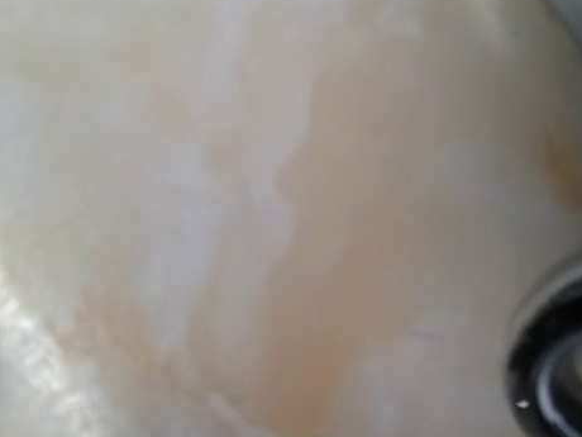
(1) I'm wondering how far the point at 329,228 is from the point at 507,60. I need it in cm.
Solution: 3.6
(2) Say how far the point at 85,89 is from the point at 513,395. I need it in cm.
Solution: 7.5
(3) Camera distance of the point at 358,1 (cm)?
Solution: 9.1
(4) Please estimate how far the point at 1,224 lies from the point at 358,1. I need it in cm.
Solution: 6.1
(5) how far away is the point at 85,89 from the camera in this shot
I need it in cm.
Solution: 9.1
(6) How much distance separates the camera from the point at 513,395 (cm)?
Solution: 8.5
